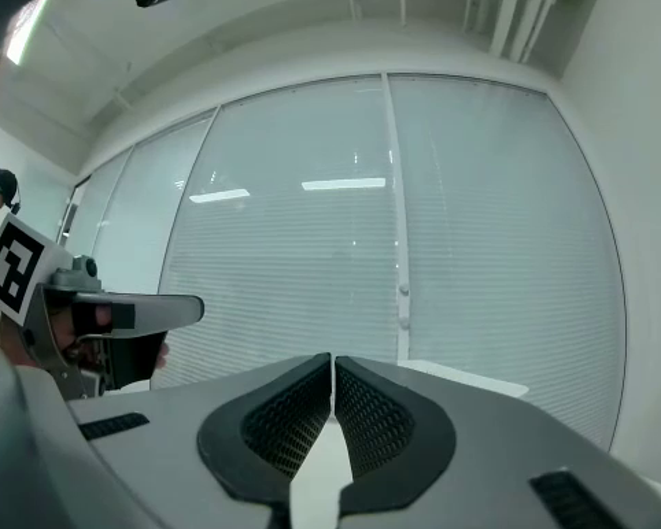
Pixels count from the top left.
How far is the surface at [439, 206] to the surface at [431, 236]? Round it.
12 cm
How far is the surface at [469, 343] to the surface at [454, 128]? Round it.
88 cm
How far is the surface at [428, 358] to the surface at [446, 113]? Round it.
104 cm
In this picture, how far from the camera is the surface at [469, 343]? Round it.
56 cm
depth of the surface at [439, 206]
Round it.
67 cm
Does the gap between the lens and the surface at [454, 128] exceed 40 cm?
Yes
